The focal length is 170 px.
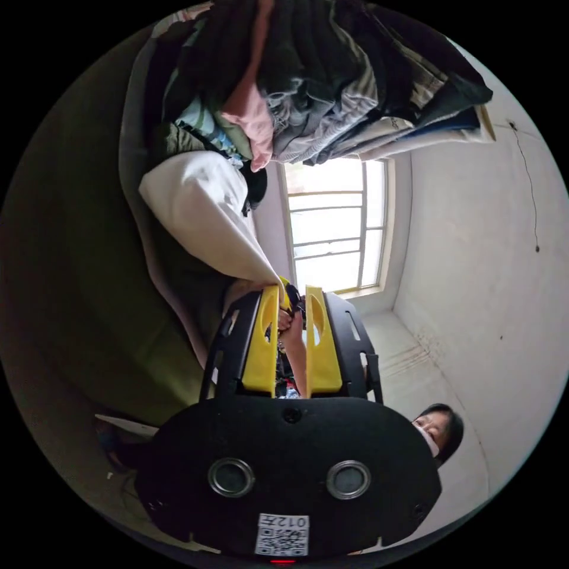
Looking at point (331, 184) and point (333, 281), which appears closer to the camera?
point (331, 184)

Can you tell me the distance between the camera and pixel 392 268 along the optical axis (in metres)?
3.278

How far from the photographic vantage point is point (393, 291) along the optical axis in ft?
11.812

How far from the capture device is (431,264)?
2.448 metres

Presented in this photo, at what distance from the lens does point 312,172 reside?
2.428 meters

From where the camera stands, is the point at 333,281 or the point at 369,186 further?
the point at 333,281

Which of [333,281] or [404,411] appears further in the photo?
[333,281]

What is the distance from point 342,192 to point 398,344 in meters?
3.296

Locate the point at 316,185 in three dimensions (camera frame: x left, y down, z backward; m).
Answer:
(-0.521, -1.798, -2.554)

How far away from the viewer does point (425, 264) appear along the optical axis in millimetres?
2623

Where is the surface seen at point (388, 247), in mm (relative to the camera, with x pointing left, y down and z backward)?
(-2147, -879, -3092)

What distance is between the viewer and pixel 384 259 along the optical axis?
329.9 centimetres

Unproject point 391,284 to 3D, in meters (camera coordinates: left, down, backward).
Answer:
(-2.460, -0.104, -3.487)

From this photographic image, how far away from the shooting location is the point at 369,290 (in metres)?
3.624

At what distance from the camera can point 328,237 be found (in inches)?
120.79

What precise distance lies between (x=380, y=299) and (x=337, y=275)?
1.280m

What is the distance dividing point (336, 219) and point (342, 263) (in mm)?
932

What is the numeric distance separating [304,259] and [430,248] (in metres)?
2.504

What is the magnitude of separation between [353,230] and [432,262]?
1.690m

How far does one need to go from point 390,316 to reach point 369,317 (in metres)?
0.593

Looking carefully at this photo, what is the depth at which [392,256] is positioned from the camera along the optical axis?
123.41 inches
